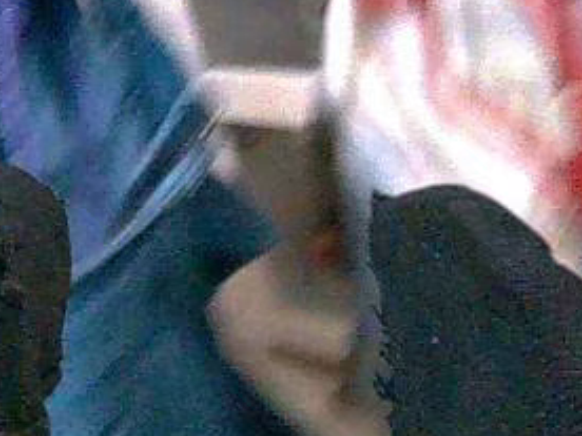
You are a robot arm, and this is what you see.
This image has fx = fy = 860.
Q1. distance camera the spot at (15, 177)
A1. 92 millimetres

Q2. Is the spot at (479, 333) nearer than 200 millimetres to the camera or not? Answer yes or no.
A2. yes

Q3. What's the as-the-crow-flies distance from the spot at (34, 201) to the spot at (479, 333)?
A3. 47 millimetres

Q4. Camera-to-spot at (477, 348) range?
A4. 83 millimetres

